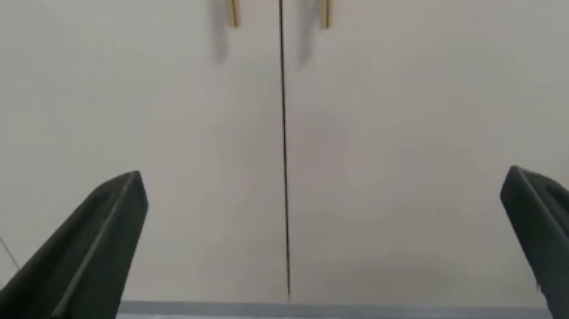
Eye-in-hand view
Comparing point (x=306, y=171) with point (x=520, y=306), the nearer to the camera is point (x=306, y=171).
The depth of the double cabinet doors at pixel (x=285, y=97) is 503 mm.
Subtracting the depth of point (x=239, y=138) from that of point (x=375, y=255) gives 112 mm.
